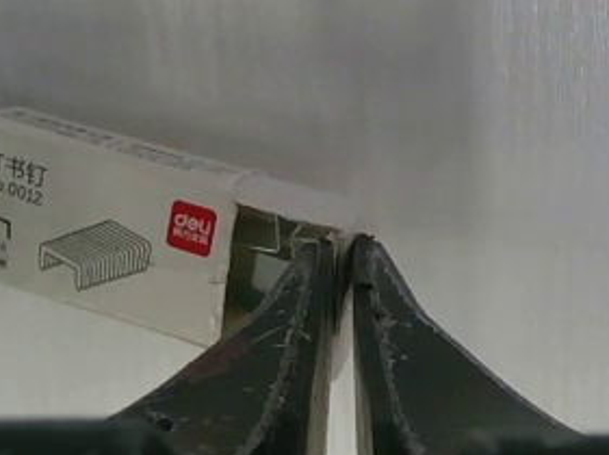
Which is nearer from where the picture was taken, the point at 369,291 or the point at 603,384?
the point at 369,291

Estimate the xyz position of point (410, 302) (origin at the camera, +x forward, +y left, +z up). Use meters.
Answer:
(0.112, -0.014, -0.010)

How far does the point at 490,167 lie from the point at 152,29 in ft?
0.224

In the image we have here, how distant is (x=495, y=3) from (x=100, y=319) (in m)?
0.109

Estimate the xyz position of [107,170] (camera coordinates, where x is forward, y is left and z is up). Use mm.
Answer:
(153, 35, 10)

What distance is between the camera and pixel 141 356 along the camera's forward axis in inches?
7.62

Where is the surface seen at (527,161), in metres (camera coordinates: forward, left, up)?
(0.152, -0.041, 0.012)

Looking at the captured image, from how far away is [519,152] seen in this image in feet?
0.498

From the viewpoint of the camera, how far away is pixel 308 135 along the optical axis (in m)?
0.161

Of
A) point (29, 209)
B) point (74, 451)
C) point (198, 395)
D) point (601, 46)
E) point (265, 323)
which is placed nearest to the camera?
point (74, 451)

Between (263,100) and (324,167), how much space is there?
0.056 feet

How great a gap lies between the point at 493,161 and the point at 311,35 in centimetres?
4.0

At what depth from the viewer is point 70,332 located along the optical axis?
0.196 meters

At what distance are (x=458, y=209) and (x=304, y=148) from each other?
0.103ft

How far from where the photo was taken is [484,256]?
16.2 centimetres

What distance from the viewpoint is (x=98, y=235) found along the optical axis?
0.514 ft

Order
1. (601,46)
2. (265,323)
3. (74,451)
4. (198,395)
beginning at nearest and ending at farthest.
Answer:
1. (74,451)
2. (198,395)
3. (265,323)
4. (601,46)

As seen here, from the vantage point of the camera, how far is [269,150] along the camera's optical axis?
0.538ft

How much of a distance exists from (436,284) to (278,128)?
4.3 centimetres

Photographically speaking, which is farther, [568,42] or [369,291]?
[568,42]

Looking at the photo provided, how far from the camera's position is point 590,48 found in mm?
141

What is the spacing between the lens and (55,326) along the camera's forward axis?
0.644 feet

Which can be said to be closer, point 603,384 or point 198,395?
point 198,395
